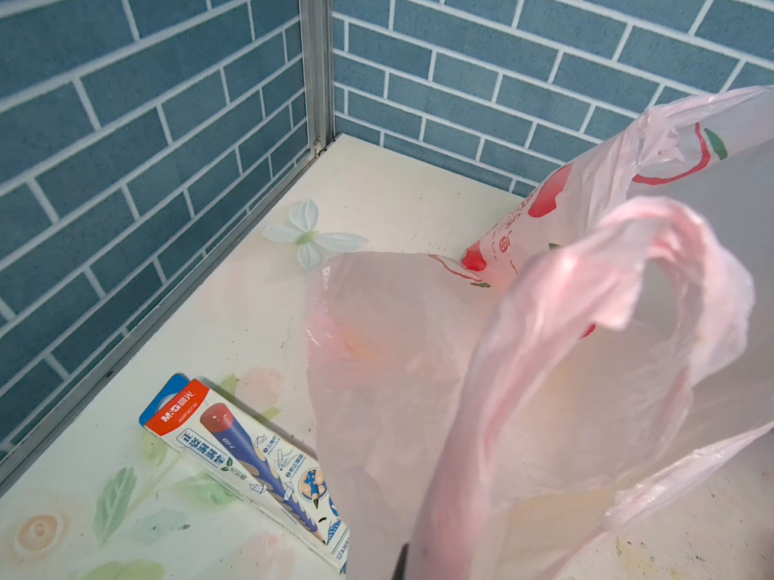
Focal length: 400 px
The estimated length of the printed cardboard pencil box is 18.6 cm.
